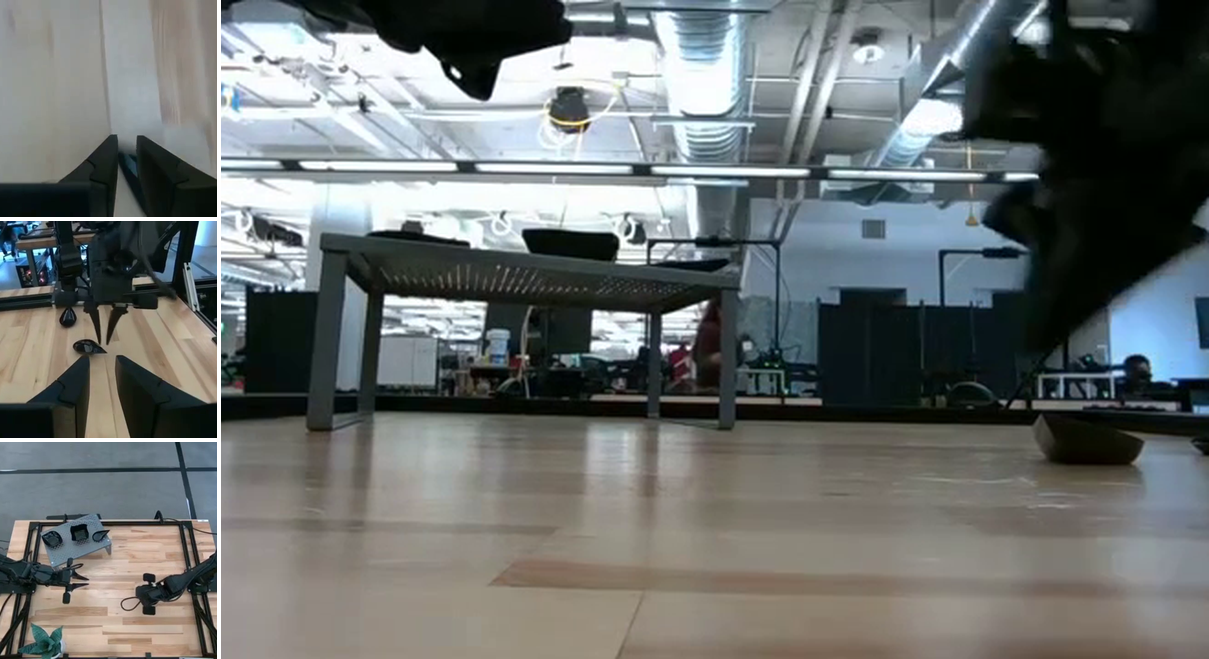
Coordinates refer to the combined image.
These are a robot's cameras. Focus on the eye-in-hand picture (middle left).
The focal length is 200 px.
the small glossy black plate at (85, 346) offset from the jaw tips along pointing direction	32 cm
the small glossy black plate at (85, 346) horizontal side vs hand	Left
